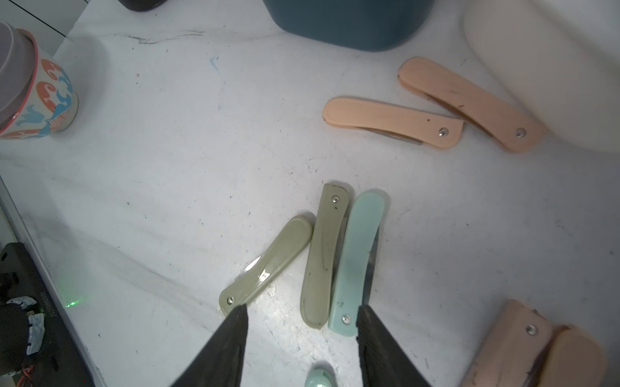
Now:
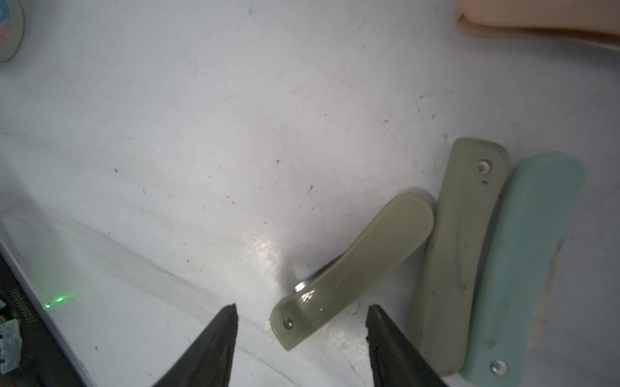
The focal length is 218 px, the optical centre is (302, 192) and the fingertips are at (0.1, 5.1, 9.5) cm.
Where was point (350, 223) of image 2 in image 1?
[271, 235]
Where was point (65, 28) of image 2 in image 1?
[104, 110]
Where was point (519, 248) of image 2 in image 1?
[353, 245]
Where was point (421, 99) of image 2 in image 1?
[310, 160]
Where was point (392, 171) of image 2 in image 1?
[294, 202]
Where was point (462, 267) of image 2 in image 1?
[325, 257]
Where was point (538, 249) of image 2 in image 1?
[363, 245]
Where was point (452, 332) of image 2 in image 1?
[320, 298]
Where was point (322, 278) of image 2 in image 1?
[251, 270]
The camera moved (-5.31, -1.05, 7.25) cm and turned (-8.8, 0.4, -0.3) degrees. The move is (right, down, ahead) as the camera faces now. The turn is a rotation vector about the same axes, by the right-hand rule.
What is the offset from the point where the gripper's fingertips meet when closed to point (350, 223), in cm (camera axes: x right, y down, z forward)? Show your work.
Match in image 1: (271, 235)
Lens distortion: small
With the camera's turn undone = (271, 235) rotated by (8.8, -0.4, 0.3) degrees = (270, 201)
Parallax in x = 270 - 350 = -80 px
Pixels from centre = 270 - 302 = -32 px
Depth = (focal length * move right - pixels from centre * move ahead) / parallax = (218 * (-5.31) - (-32) * 7.25) / (-80) = (-1157.58 - (-232)) / (-80) = -925.58 / (-80) = 11.6 cm
Right of the camera ≈ 2.6 cm
Down from the camera ≈ 1.5 cm
From the fingertips = (right, down, depth) - fingertips = (2.6, 1.5, 11.6) - (0.1, 5.1, 9.5) = (2.5, -3.6, 2.1) cm
Between the fingers? no
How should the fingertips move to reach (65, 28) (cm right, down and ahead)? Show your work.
Match in image 1: (104, 110)
Lens distortion: small
With the camera's turn undone = (104, 110) rotated by (8.8, -0.4, 0.3) degrees = (87, 67)
Parallax in y = 67 - 28 = 39 px
Pixels from centre = 67 - 192 = -125 px
Depth = (focal length * move down - pixels from centre * move ahead) / parallax = (218 * (-1.05) - (-125) * 7.25) / 39 = (-228.9 - (-906.25)) / 39 = 677.35 / 39 = 17.4 cm
Right of the camera ≈ -19.1 cm
Down from the camera ≈ -12.3 cm
From the fingertips = (right, down, depth) - fingertips = (-19.1, -12.3, 17.4) - (0.1, 5.1, 9.5) = (-19.2, -17.4, 7.9) cm
Between the fingers? no
